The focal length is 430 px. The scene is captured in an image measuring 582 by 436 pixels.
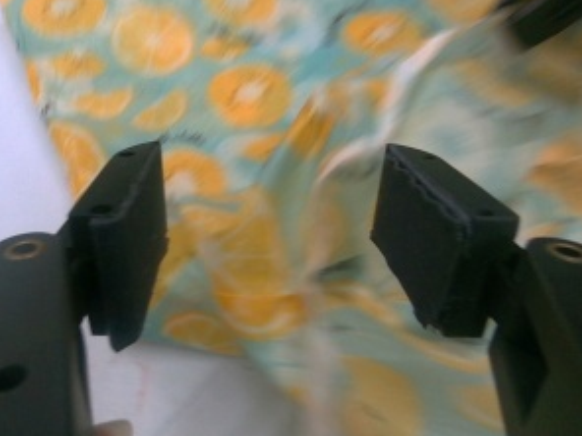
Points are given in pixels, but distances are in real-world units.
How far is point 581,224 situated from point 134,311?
0.705 ft

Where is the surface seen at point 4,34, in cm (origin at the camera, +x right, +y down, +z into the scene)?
(-16.9, -10.9, 23.4)

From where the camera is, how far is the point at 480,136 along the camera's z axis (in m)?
0.235

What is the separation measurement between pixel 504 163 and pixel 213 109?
5.99 inches

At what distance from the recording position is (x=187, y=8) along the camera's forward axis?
0.249 m

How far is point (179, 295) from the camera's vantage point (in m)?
0.175

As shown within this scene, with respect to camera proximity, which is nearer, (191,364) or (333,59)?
(191,364)

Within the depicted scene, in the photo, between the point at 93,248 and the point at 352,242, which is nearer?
the point at 93,248

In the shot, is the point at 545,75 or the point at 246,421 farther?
the point at 545,75

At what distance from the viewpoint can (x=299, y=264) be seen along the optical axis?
189mm

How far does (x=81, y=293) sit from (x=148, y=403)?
110mm

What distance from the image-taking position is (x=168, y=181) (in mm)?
204

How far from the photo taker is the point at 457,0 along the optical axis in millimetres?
280

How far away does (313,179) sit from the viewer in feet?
0.680

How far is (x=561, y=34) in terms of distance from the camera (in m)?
0.262

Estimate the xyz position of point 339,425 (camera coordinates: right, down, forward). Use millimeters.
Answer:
(17, 77, 162)

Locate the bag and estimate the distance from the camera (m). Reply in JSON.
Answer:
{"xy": [250, 89], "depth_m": 0.230}
